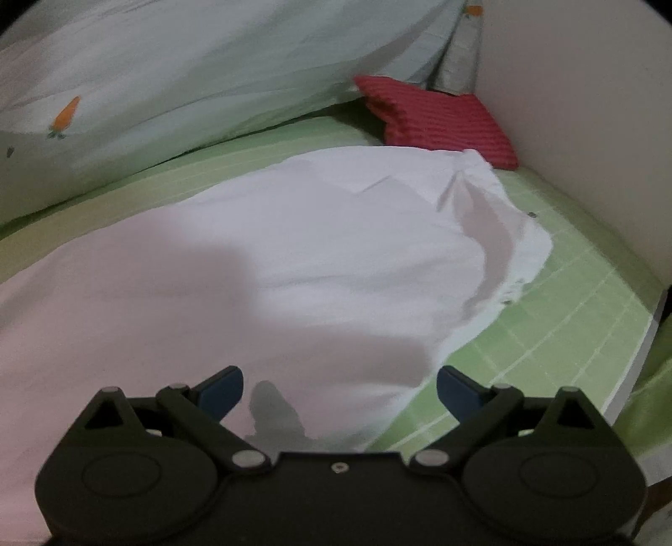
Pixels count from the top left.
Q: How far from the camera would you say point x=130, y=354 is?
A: 18.5 centimeters.
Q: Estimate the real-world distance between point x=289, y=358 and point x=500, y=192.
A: 27.7 centimeters.
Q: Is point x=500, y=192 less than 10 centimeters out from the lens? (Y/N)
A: N.
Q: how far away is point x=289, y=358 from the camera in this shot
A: 18.6 centimeters.
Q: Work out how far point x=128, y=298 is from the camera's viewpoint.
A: 21.8 centimeters.
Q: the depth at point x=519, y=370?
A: 20.9 centimeters.
